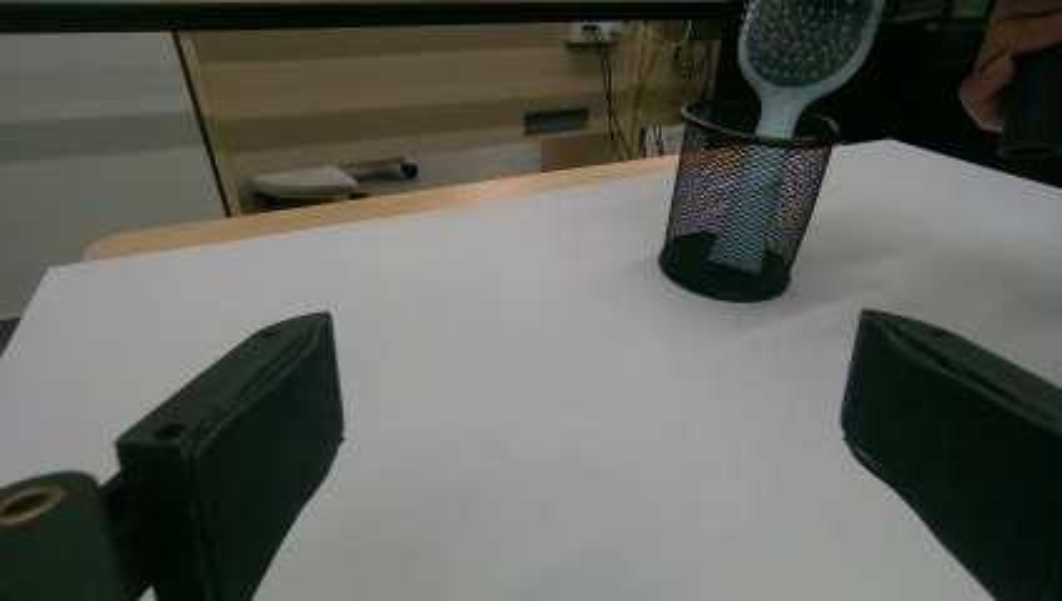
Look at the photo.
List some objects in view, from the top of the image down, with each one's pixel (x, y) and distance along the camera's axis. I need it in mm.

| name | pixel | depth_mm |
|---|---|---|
| white power socket | [579, 33] | 1461 |
| light blue hairbrush | [792, 53] | 305 |
| black mesh cup | [742, 206] | 296 |

